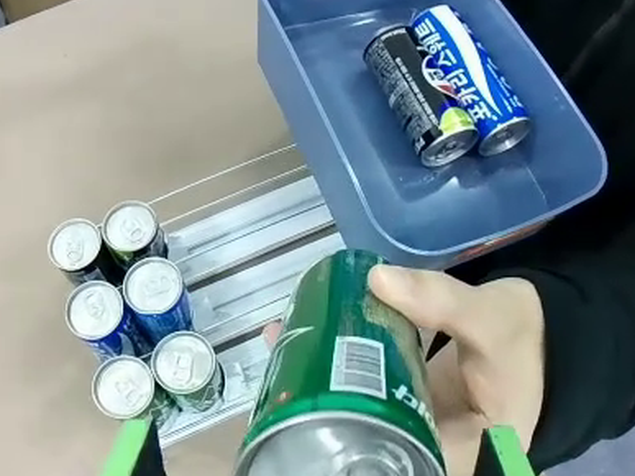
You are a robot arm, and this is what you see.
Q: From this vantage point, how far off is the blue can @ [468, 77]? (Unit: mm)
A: 450
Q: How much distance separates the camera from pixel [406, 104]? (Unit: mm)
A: 452
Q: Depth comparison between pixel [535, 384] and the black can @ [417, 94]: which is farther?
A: black can @ [417, 94]
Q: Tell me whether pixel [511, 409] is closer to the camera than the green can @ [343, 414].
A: no
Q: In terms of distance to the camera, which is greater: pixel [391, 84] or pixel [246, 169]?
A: pixel [246, 169]
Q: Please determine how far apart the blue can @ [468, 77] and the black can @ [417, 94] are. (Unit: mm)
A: 47
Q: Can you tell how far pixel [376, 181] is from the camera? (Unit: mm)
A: 467
